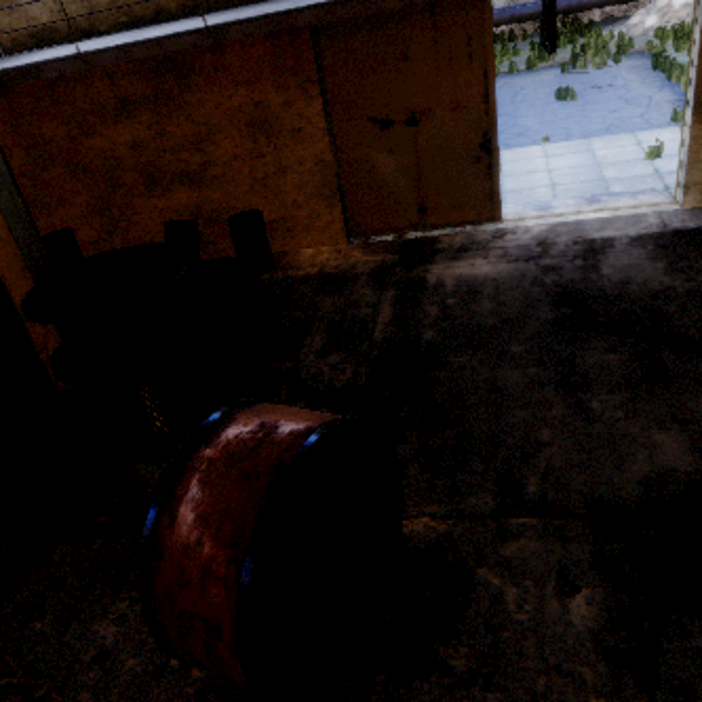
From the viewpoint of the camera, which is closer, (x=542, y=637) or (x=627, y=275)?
(x=542, y=637)

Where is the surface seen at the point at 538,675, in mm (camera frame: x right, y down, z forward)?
(1366, 2383, 4831)

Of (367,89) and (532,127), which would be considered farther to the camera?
(532,127)

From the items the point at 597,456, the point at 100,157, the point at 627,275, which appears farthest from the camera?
the point at 100,157

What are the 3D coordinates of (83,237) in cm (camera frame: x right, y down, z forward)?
(-537, -224, 1346)

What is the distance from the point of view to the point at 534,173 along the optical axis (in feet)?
50.3

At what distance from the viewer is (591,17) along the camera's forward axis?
30379 millimetres

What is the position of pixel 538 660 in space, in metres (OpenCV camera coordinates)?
(1.39, 2.32, 4.93)

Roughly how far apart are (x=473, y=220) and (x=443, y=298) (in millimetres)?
2795

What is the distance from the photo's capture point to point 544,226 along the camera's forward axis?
38.6ft

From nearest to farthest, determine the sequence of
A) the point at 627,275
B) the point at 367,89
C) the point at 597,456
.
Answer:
the point at 597,456 → the point at 627,275 → the point at 367,89

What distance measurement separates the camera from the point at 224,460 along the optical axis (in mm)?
4316

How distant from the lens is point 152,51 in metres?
9.05

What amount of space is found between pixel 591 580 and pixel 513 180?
37.2 feet

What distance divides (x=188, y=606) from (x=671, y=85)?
2018 centimetres

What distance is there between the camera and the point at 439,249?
1171 centimetres

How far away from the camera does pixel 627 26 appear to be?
1042 inches

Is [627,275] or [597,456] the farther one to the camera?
[627,275]

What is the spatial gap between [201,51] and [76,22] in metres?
2.14

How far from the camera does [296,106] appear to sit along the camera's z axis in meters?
11.5

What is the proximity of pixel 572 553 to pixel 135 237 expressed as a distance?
10.5 m

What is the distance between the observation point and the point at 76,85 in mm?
11887

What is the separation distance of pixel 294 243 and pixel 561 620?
9064 millimetres
